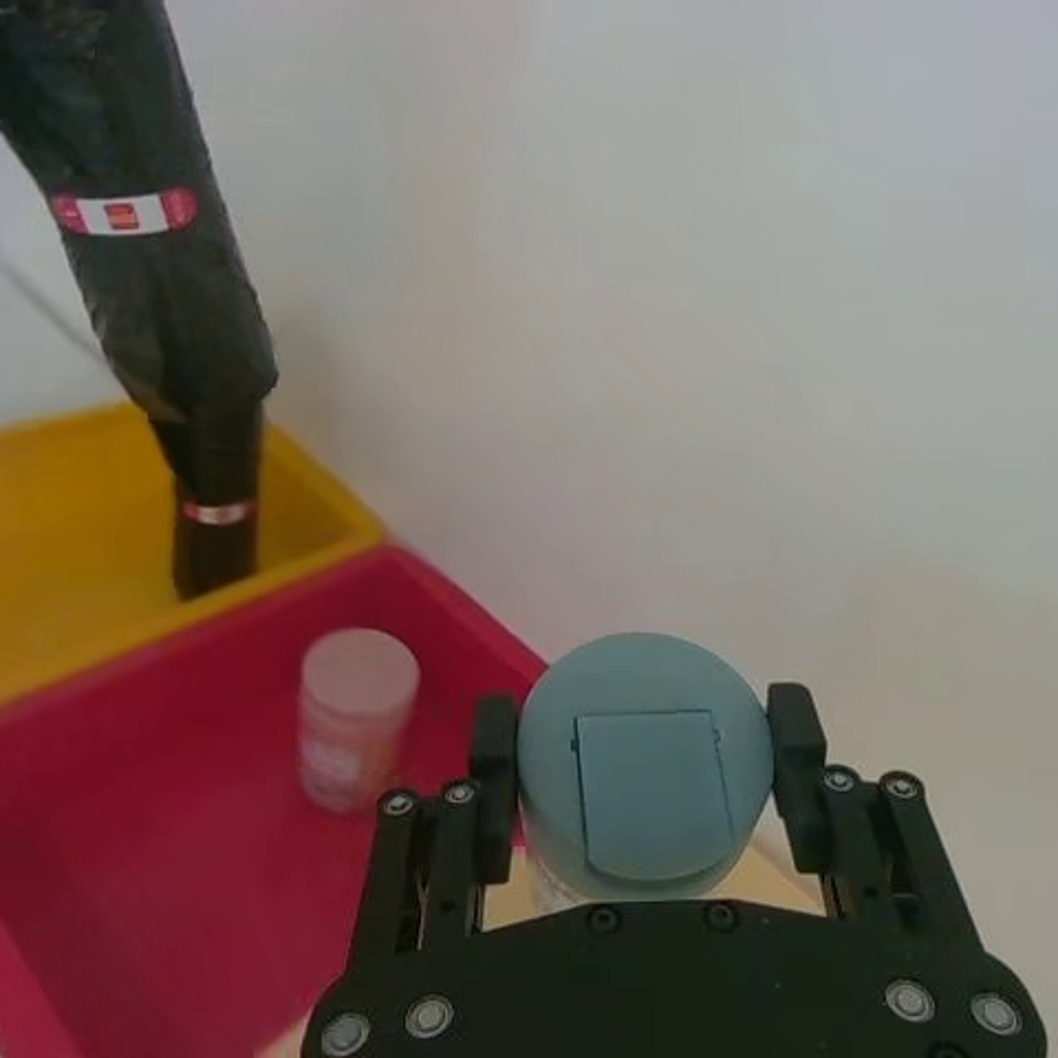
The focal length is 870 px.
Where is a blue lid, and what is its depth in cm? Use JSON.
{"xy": [646, 761], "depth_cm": 16.0}
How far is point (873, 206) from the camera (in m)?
0.268
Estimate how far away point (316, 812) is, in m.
0.405
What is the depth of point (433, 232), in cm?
38.9
